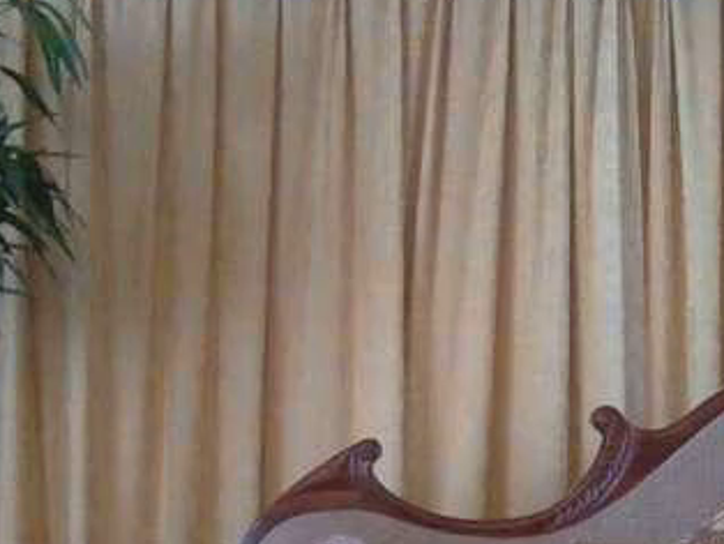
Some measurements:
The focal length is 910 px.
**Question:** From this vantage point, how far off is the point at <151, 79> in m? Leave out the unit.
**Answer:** 2.75

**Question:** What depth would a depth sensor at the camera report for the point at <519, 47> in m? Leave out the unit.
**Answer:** 2.74

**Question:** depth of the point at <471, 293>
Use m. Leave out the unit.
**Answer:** 2.63

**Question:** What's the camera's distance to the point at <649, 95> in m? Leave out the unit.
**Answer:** 2.75

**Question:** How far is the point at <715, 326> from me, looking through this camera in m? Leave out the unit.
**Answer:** 2.61

